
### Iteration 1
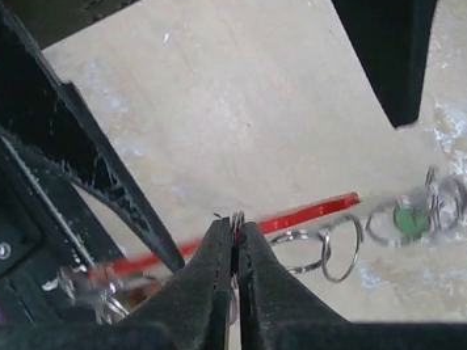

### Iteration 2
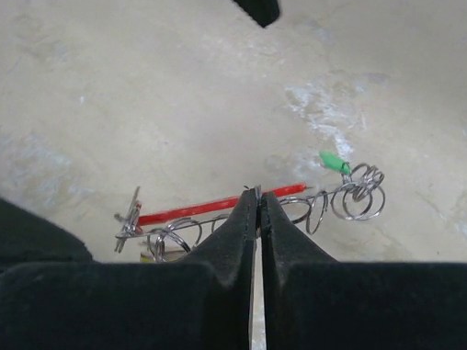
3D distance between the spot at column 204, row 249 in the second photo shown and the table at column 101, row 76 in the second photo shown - 38.5 centimeters
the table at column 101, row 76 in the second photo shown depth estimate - 42.2 centimeters
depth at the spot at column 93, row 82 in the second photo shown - 42.2 centimeters
